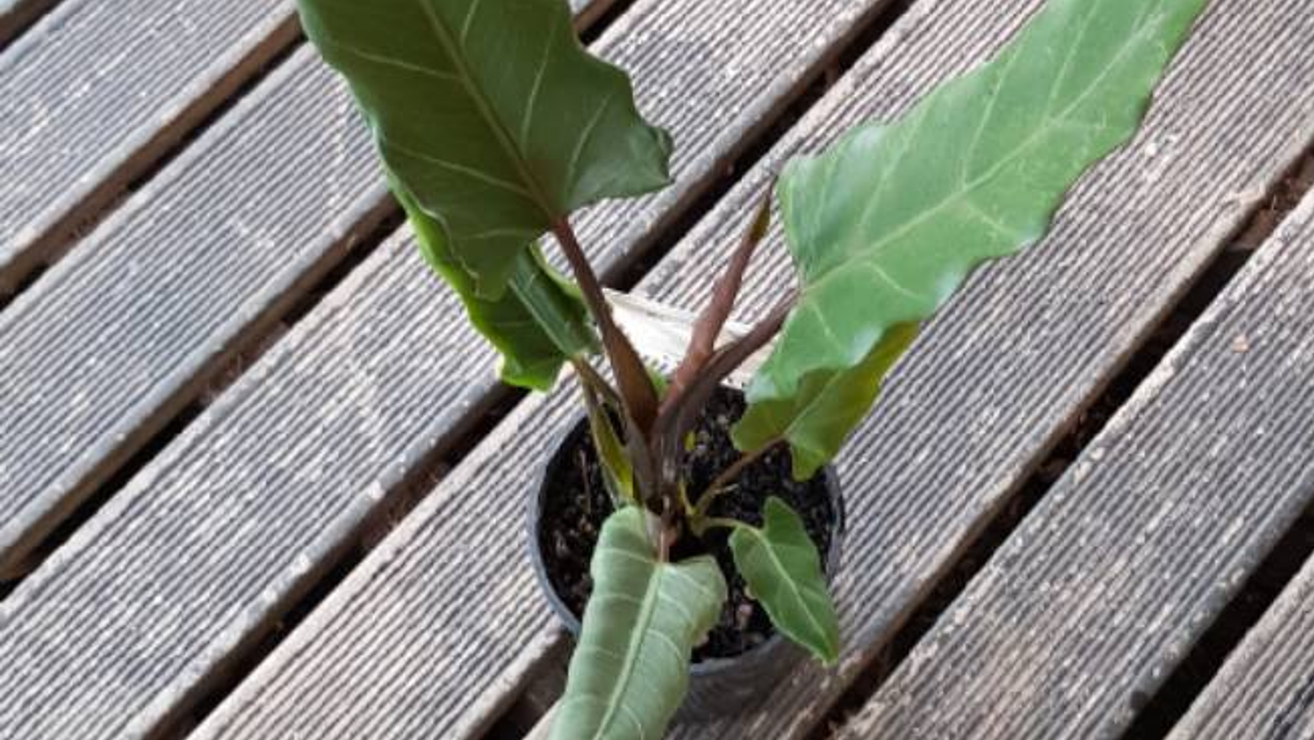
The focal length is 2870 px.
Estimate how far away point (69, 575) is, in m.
1.287
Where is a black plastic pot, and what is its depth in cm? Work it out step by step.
Pixel: (712, 674)
Edge pixels: (531, 517), (789, 670)
Span in the image = √((789 − 531)² + (670 − 517)²) = 300 px
Real span ≈ 12.5 cm
Distance from the camera = focal length × real span / span in the image = 2870 × 12.5 / 300 = 119.6 cm
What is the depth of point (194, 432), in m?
1.314
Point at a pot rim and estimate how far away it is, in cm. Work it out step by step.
Pixel: (696, 664)
Edge pixels: (531, 535), (833, 579)
Span in the image = √((833 − 531)² + (579 − 535)²) = 305 px
Real span ≈ 12.2 cm
Distance from the camera = focal length × real span / span in the image = 2870 × 12.2 / 305 = 114.8 cm
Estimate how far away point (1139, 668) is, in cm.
126.6
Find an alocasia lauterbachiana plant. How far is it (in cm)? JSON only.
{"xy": [579, 138], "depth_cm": 95.9}
